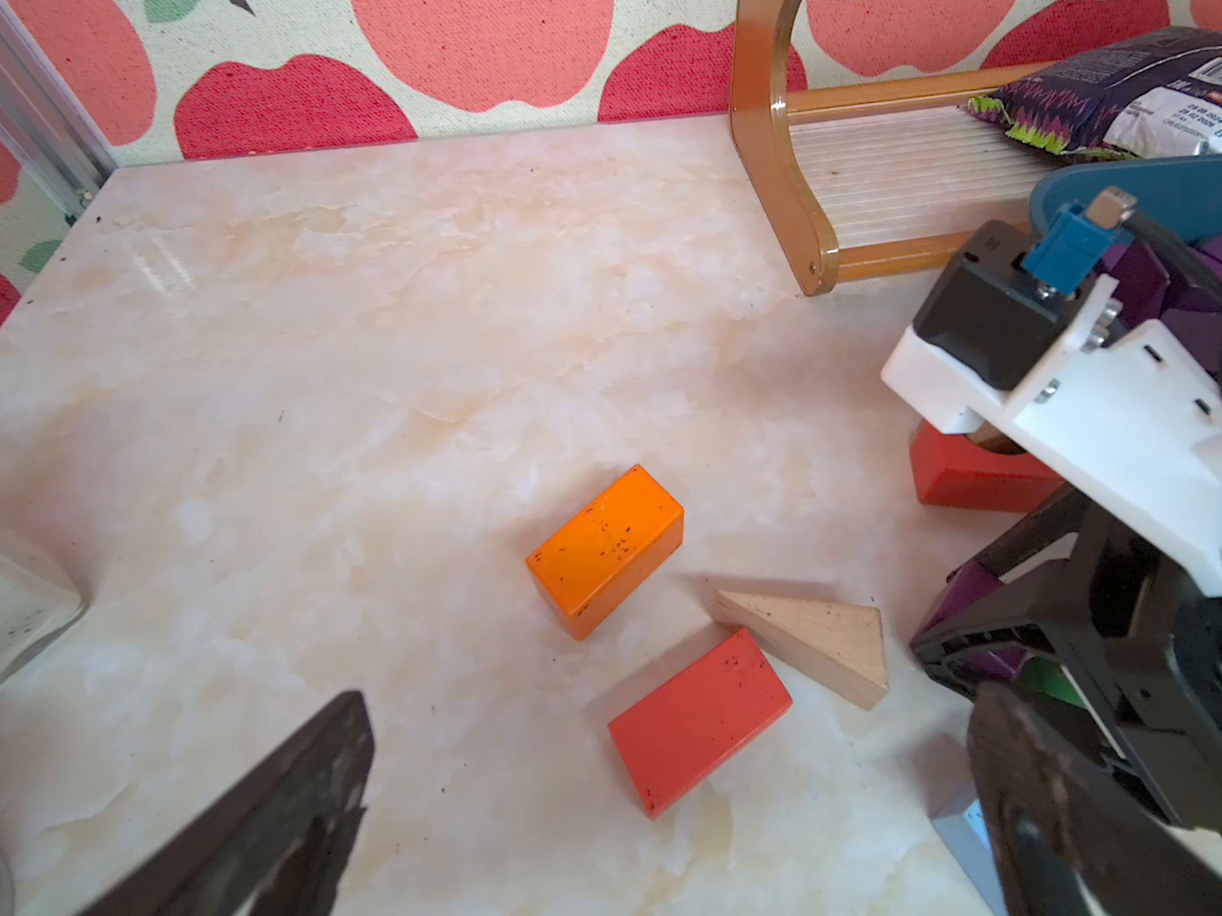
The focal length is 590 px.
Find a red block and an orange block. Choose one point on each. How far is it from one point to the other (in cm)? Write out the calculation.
Red block: at (697, 717), depth ≈ 20.5 cm
Orange block: at (605, 548), depth ≈ 22.8 cm
Difference in the image plane ≈ 6.0 cm
Depth difference = 22.8 − 20.5 = 2.3 cm
Straight-line distance = √(difference in the image plane² + depth difference²) = √(6.0² + 2.3²) = 6.4 cm
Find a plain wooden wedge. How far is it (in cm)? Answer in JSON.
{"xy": [810, 640], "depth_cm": 20.8}
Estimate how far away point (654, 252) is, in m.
0.376
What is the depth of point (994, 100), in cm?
44.6
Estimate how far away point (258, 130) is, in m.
0.473
